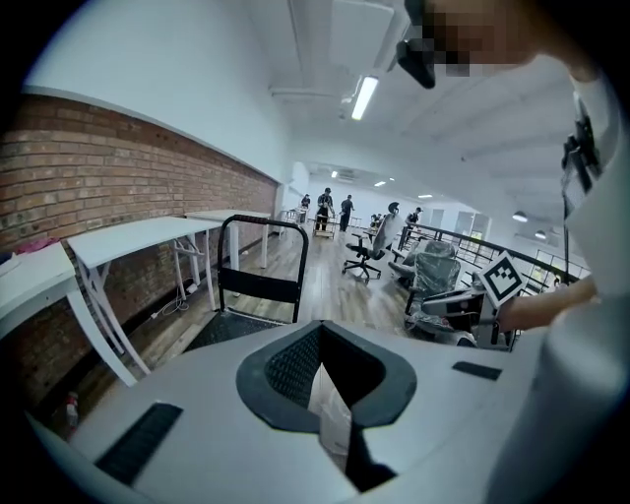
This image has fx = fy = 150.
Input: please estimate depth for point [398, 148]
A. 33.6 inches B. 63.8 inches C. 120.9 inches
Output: C
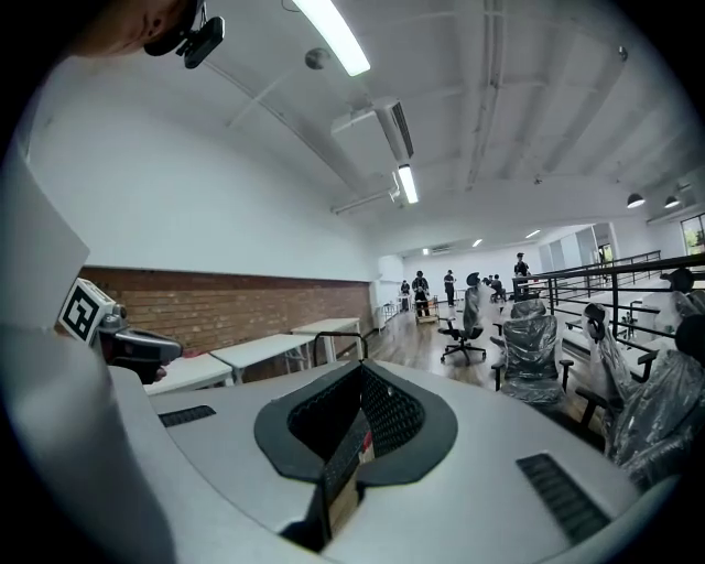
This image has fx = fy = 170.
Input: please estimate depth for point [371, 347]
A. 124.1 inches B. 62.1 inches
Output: A
